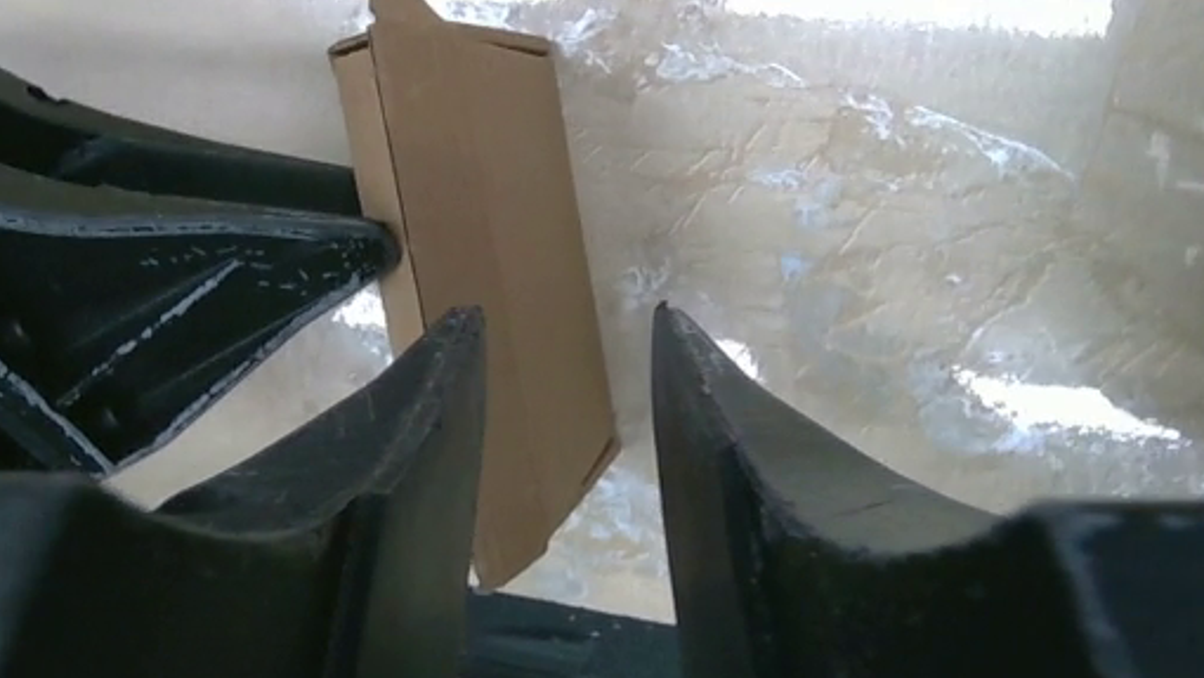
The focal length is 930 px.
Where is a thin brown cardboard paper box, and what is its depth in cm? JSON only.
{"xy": [452, 105], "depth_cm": 23.3}
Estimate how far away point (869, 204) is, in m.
0.28
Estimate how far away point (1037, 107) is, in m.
0.27
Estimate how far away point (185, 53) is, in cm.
32.7
